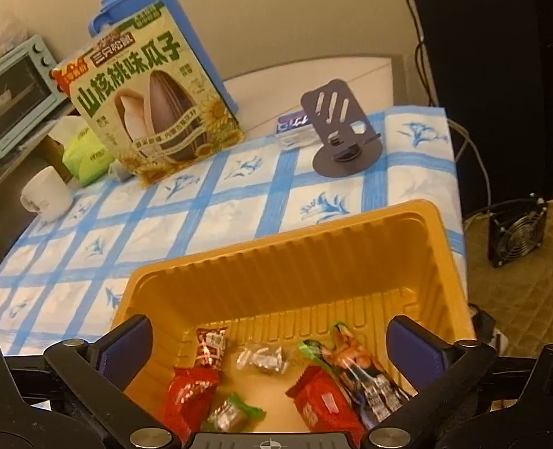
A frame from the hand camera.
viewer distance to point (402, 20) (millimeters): 1019
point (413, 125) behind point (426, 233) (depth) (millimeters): 214
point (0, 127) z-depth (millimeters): 1165
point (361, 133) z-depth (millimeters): 445
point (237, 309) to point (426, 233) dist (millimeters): 182
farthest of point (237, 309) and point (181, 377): point (237, 309)
